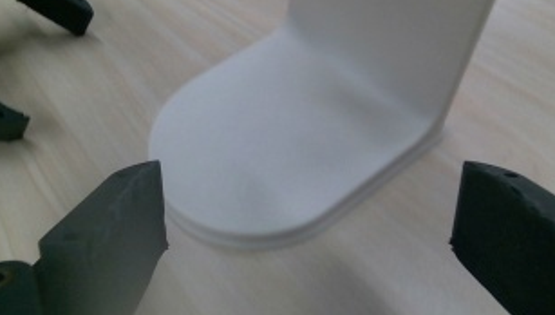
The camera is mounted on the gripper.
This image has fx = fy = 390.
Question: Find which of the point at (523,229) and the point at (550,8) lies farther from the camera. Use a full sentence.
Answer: Of the point at (523,229) and the point at (550,8), the camera is farther from the point at (550,8).

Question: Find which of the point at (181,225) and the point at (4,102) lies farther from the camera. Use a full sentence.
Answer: Of the point at (181,225) and the point at (4,102), the camera is farther from the point at (4,102).

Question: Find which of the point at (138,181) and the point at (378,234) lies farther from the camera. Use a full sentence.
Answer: Of the point at (138,181) and the point at (378,234), the camera is farther from the point at (378,234).

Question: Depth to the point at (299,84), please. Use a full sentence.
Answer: The estimated depth of the point at (299,84) from the camera is 19.9 centimeters.

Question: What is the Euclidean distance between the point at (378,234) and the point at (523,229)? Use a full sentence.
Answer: The direct distance between the point at (378,234) and the point at (523,229) works out to 8.4 centimeters.

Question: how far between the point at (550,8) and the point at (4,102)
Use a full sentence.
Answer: The actual distance between the point at (550,8) and the point at (4,102) is close to 32.7 centimeters.

